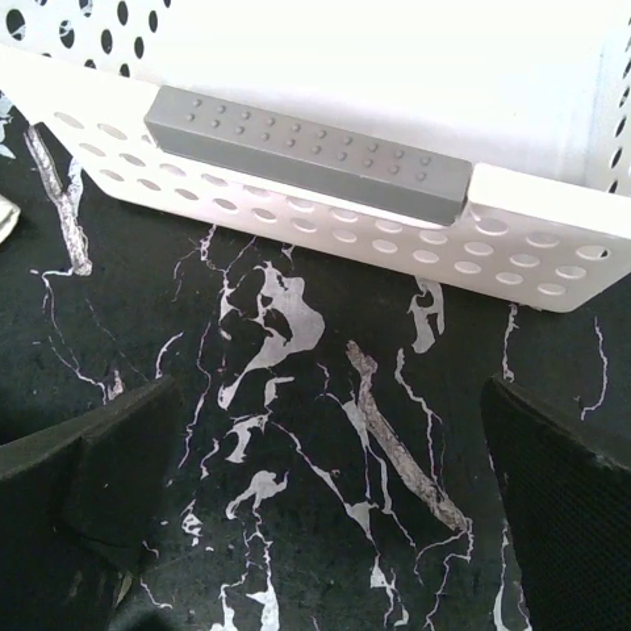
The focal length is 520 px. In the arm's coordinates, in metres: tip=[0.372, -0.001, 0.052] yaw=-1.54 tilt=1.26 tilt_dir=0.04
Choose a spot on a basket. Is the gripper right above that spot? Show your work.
Basket: at (527, 151)
Going straight down, the gripper lands at: (334, 416)
Gap right in the image ≈ 0.081 m
Gap up in the image ≈ 0.111 m
Image right, in the arm's axes = (cos(yaw), sin(yaw)) = (cos(-1.54), sin(-1.54)) = (0.031, -1.000)
Image up, in the arm's axes = (-sin(yaw), cos(yaw)) = (1.000, 0.031)
Move = gap right × image right + gap up × image up = 0.081 × (0.031, -1.000) + 0.111 × (1.000, 0.031) = (0.114, -0.078) m
Target = tip + move = (0.372, -0.001) + (0.114, -0.078) = (0.486, -0.079) m
Distance to move = √(0.114² + (-0.078)²) = 0.138 m
Lined up (within 0.02 m)? 0.138 ≥ 0.02, so no
